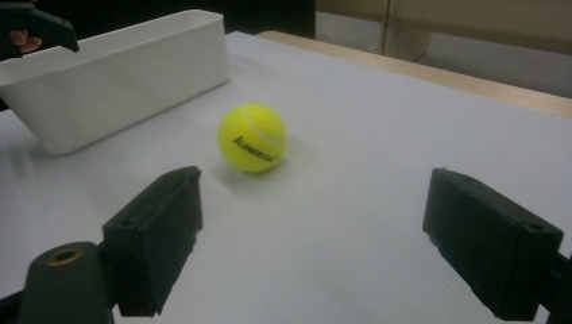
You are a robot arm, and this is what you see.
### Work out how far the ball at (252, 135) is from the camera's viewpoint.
That's 26 centimetres.

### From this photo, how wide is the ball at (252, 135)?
Best guess: 6 centimetres.

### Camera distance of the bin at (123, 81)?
Somewhere near 35 centimetres.

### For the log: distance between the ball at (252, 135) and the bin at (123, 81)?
That's roughly 21 centimetres.

